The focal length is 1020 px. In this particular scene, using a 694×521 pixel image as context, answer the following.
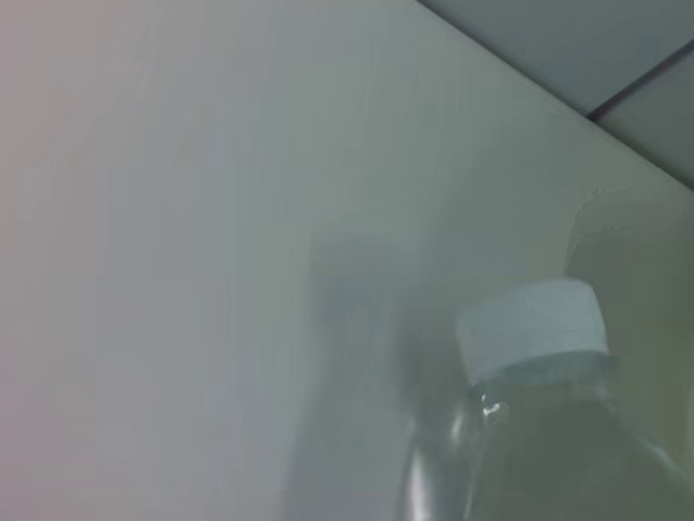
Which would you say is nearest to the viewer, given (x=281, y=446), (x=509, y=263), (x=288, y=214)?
(x=281, y=446)

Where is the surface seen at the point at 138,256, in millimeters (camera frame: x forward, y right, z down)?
(219, -44, -1)

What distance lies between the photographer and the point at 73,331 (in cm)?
20.5

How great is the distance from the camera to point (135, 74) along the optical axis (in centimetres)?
23.6

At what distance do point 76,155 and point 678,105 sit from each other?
7.01 inches

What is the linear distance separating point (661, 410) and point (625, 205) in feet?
0.211

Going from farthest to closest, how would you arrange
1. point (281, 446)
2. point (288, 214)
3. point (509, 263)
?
point (509, 263), point (288, 214), point (281, 446)

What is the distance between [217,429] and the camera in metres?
0.212

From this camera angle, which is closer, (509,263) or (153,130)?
(153,130)

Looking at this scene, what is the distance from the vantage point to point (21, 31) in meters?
0.226

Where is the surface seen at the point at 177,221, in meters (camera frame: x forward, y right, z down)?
(0.227, -0.037, -0.009)

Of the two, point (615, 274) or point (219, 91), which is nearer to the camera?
point (219, 91)

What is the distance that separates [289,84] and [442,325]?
0.071 metres

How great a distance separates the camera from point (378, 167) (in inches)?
10.32

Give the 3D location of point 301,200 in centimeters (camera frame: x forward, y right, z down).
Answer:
(24.6, -1.1, -1.4)

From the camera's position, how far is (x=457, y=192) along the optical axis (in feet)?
0.895

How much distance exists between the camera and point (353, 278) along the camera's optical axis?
24.4 centimetres

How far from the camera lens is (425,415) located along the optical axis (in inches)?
9.40

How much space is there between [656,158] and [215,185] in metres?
0.157

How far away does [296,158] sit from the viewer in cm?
25.0

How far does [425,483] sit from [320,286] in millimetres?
51

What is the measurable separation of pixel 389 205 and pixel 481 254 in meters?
0.029

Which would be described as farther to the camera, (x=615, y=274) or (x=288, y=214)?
(x=615, y=274)
